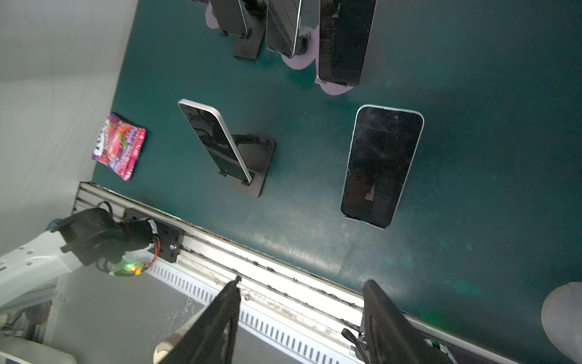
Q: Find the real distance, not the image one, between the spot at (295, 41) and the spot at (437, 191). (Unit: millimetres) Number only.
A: 324
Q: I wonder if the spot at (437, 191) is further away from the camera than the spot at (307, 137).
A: No
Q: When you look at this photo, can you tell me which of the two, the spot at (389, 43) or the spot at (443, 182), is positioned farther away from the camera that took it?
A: spot at (389, 43)
